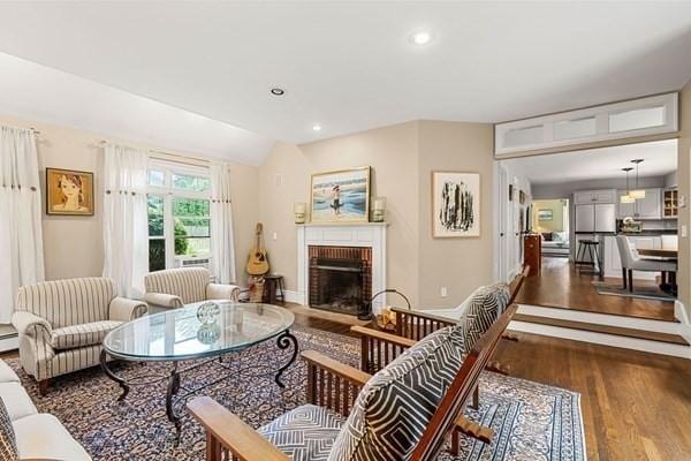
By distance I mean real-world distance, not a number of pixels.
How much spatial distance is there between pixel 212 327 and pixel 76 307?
1510 millimetres

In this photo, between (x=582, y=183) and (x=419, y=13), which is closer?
(x=419, y=13)

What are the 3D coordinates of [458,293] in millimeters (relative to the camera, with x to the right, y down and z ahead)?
(1542, 853, 4410)

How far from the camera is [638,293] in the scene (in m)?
5.14

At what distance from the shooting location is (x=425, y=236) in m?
4.36

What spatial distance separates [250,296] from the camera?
5.65 meters

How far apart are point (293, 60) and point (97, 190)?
3.11 m

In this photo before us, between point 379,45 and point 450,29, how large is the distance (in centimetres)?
53

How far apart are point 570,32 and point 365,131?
2.76 m

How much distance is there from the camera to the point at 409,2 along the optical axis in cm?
207

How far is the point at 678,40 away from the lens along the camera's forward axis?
2.49 m

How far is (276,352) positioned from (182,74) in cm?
278

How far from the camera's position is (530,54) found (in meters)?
2.68

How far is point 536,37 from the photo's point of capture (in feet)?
7.99

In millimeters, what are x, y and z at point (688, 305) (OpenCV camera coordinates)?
(3400, 749, 3219)

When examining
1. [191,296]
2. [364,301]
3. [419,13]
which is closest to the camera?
[419,13]

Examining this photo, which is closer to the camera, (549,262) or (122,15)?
(122,15)

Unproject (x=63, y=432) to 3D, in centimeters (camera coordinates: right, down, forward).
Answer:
(-122, 87, 140)

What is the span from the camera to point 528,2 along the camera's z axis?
2066 millimetres

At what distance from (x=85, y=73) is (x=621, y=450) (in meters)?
4.85

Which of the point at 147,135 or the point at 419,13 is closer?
the point at 419,13

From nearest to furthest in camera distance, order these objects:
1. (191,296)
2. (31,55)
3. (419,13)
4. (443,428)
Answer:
(443,428) < (419,13) < (31,55) < (191,296)

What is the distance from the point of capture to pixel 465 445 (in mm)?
1876
